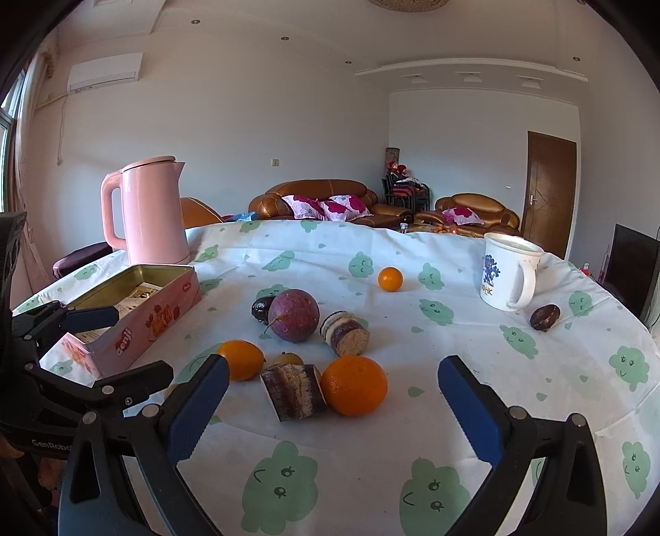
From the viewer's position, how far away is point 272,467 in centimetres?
12.5

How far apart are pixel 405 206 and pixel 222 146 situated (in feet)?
9.49

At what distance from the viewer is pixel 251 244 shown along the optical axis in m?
0.49

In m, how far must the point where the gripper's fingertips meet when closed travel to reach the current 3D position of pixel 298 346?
0.12

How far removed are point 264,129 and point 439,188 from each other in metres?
3.01

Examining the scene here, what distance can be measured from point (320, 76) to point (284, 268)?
12.388 ft

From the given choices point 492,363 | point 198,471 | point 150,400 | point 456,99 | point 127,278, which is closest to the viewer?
point 198,471

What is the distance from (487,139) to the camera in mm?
3053

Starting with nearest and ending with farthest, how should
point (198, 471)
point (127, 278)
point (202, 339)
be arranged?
point (198, 471) < point (202, 339) < point (127, 278)

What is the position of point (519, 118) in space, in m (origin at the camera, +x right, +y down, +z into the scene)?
(2.959, -2.629, 2.528)

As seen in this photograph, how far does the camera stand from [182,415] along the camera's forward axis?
6.5cm

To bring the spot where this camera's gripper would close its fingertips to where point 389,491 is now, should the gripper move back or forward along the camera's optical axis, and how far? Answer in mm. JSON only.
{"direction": "back", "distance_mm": 19}

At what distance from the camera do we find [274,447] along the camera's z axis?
0.14 metres

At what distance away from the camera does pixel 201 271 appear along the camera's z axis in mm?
411

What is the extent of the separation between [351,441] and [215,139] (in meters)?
2.90

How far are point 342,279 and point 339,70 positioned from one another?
13.728ft

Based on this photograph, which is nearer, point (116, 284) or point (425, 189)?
point (116, 284)

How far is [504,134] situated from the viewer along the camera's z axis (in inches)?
111.31

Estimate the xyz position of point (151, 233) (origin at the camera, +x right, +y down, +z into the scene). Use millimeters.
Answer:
(-346, -97, 385)

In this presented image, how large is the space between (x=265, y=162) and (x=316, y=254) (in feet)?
9.08

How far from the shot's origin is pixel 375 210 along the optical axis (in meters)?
3.49

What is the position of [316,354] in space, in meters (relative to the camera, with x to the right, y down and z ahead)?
(-0.016, 0.067, 0.232)

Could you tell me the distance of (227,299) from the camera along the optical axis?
1.071 feet

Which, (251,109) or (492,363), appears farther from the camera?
(251,109)

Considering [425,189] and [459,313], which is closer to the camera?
[459,313]

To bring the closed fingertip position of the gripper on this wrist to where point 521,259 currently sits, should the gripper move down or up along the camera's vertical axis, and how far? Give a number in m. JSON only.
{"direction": "up", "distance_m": 0.068}

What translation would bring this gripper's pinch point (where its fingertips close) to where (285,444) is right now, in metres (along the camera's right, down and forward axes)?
(-0.033, 0.070, 0.013)
